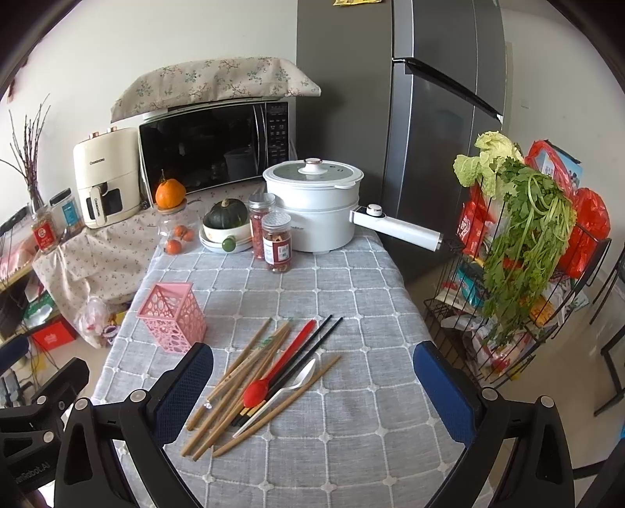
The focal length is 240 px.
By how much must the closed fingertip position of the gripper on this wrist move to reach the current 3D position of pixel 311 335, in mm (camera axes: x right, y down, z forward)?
(-5, 62, 254)

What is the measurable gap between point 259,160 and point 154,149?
0.323 meters

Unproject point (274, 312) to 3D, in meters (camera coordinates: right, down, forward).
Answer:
(-0.071, 0.068, 0.425)

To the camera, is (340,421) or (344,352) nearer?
(340,421)

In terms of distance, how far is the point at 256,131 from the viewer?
60.0 centimetres

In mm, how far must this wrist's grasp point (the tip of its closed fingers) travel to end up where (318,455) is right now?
209

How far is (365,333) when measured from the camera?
1.275ft

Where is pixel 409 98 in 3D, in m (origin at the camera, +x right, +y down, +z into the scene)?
(0.237, -0.442, 0.447)

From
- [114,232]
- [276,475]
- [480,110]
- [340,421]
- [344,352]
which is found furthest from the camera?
[480,110]

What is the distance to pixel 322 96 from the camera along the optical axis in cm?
69.8

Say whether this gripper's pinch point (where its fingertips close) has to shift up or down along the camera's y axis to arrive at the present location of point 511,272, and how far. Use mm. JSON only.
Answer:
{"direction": "up", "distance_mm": 40}

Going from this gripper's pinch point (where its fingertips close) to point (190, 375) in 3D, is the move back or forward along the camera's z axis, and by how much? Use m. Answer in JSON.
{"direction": "back", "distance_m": 0.048}

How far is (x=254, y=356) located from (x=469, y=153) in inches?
39.06

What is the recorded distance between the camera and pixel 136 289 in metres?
0.623

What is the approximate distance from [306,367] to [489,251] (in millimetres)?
374

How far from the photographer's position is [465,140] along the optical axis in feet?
2.131

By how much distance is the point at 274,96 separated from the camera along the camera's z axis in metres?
0.558

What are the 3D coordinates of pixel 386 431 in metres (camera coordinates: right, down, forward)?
(0.092, 0.201, 0.251)

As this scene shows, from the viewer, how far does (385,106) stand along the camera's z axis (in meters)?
0.517

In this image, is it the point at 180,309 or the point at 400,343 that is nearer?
the point at 180,309

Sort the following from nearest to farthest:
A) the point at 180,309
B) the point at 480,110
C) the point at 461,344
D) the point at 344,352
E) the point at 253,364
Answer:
the point at 180,309, the point at 253,364, the point at 344,352, the point at 461,344, the point at 480,110

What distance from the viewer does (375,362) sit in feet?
1.127

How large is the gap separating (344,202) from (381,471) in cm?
48.3

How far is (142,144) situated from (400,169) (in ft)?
2.288

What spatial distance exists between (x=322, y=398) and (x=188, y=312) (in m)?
0.229

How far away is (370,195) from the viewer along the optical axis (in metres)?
0.708

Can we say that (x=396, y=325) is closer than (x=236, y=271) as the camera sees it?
Yes
